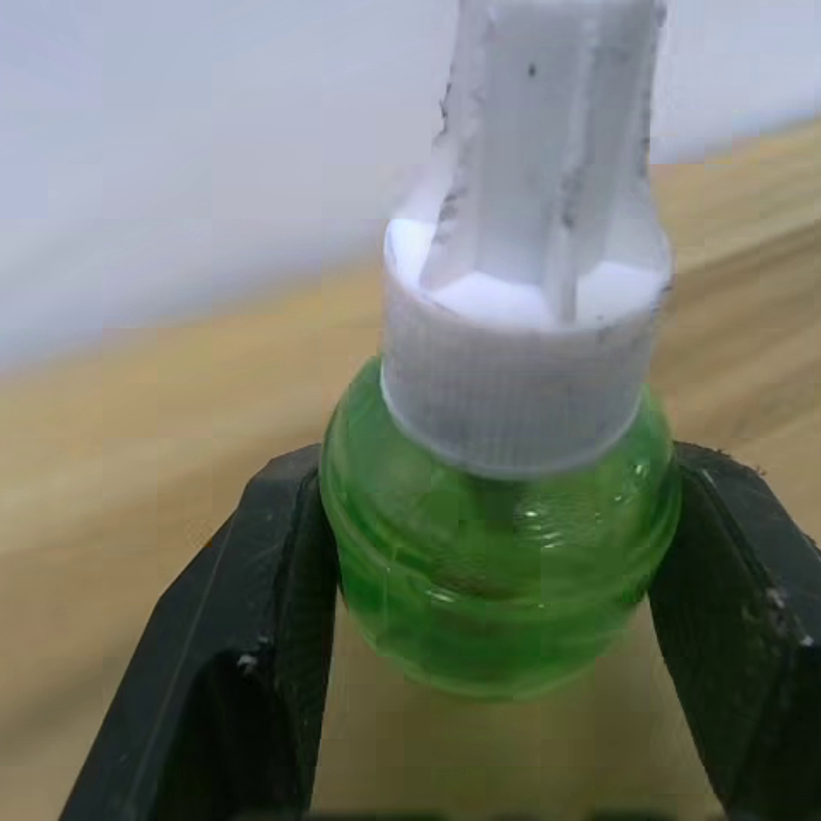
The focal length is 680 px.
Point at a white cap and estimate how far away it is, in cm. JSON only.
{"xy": [527, 255], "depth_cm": 5.4}
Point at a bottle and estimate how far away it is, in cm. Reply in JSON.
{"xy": [502, 491], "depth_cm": 6.2}
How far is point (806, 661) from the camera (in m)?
0.059
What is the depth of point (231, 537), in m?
0.069
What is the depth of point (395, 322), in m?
0.060
